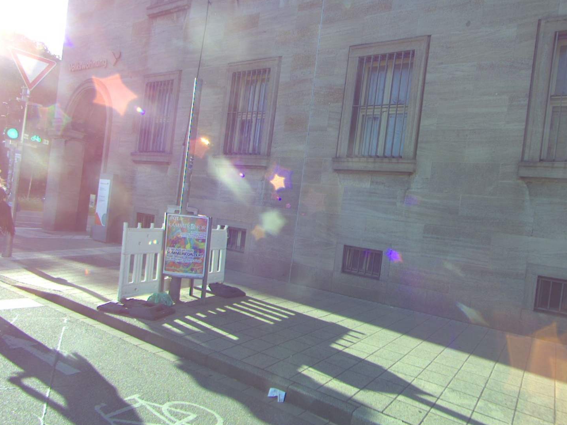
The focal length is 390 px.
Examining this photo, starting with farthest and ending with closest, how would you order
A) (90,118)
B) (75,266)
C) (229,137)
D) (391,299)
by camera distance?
(90,118) → (229,137) → (75,266) → (391,299)

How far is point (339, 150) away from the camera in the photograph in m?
7.77

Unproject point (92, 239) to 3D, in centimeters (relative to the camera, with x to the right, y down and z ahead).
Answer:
(-580, 82, 1252)

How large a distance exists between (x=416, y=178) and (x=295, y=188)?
266cm

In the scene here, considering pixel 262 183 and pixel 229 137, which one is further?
pixel 229 137

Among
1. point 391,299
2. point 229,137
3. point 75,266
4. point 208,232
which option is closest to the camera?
point 208,232

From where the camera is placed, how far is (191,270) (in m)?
5.78

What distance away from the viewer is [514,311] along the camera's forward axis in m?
5.73

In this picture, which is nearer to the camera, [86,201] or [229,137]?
[229,137]

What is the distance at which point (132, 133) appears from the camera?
1201cm

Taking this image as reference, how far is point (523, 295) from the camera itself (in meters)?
5.68

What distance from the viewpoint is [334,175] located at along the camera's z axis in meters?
7.83

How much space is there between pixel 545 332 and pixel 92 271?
8011 millimetres

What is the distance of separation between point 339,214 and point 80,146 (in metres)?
11.1

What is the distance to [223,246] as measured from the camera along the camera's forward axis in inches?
277

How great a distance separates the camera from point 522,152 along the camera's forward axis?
232 inches

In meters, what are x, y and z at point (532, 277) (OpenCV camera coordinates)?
(3.80, 0.96, 5.64)

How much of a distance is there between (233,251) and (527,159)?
6338mm

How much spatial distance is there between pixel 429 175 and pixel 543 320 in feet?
9.23

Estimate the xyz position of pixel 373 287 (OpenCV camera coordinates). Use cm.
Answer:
(168, 134, 713)

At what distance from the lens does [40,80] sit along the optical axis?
8936 mm

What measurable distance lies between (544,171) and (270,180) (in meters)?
5.31

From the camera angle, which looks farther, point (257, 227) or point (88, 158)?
point (88, 158)
